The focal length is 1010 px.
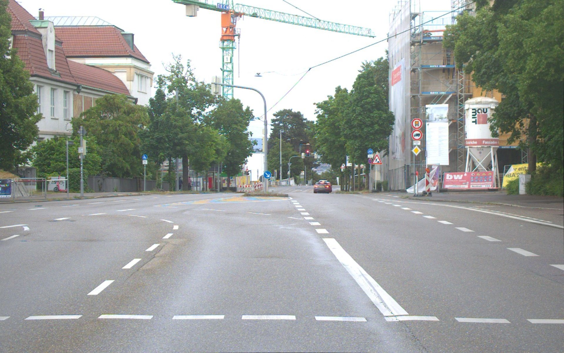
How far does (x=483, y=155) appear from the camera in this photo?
71088 millimetres

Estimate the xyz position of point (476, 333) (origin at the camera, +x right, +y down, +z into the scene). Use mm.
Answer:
(1803, 1466, 9259)

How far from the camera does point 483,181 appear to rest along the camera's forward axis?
229 feet

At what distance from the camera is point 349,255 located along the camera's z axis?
16.9 meters

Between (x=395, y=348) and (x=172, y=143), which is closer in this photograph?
(x=395, y=348)

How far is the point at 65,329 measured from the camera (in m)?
9.17

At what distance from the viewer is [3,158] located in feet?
211

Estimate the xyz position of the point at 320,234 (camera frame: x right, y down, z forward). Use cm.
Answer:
(87, 132, 2197)

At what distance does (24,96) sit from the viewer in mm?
61515

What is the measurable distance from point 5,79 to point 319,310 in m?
50.4

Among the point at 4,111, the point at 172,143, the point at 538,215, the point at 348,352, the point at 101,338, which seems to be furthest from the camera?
the point at 172,143

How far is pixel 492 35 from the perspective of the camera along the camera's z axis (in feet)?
172

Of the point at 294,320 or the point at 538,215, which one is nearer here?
the point at 294,320

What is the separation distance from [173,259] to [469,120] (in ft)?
199

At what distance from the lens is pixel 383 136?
75.8 metres

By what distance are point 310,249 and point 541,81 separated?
23.1m

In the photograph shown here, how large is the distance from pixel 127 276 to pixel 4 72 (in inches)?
1846

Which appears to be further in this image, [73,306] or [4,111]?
[4,111]

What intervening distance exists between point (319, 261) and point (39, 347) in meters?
8.21

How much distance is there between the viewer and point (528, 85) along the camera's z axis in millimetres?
39447

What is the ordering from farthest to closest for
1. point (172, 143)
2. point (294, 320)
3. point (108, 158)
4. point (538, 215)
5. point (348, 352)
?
point (172, 143)
point (108, 158)
point (538, 215)
point (294, 320)
point (348, 352)

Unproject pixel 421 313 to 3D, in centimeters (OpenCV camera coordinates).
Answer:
(145, 142, 1025)

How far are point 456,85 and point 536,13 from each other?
3534 centimetres
